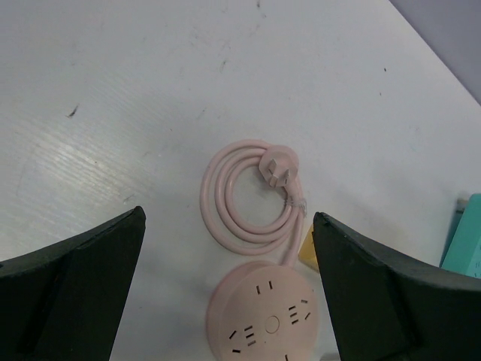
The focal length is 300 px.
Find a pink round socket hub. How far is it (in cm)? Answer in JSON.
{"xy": [263, 316], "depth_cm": 24.7}
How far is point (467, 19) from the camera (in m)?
0.402
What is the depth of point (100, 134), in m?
0.234
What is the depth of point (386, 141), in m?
0.384
